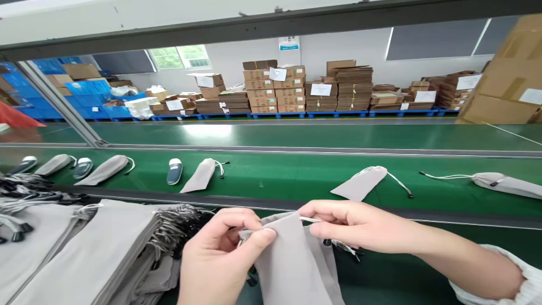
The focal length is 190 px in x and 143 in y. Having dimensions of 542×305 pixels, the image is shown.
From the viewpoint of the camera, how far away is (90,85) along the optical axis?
170.34 inches

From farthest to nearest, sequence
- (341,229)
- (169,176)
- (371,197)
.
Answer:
(169,176) > (371,197) > (341,229)

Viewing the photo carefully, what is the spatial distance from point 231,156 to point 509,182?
2.659 feet

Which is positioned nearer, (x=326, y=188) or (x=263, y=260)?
(x=263, y=260)

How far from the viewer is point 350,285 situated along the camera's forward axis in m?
0.296

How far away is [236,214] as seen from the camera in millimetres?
196

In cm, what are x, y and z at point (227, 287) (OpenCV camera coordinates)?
(-3.5, 14.7, 15.3)

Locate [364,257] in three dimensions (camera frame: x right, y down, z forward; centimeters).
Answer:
(16.2, 24.4, 31.1)

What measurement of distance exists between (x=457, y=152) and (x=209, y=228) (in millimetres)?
801

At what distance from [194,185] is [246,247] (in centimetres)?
44.1

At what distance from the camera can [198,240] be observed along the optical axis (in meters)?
0.184

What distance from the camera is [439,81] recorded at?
10.983 ft

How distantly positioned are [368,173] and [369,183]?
0.037 meters

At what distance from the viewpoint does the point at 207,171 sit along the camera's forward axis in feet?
2.051

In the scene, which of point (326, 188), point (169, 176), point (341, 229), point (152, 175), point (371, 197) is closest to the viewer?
point (341, 229)

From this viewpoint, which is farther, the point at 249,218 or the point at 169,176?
the point at 169,176

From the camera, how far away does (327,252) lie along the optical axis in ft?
0.974

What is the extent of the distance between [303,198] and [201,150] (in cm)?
55.6

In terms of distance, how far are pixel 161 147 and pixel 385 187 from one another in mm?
976

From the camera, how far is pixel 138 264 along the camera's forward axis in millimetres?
291

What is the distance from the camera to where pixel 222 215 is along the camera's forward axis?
0.198 metres

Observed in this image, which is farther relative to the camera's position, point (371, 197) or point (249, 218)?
point (371, 197)

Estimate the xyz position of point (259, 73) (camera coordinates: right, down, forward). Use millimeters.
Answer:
(-174, -1611, 3134)
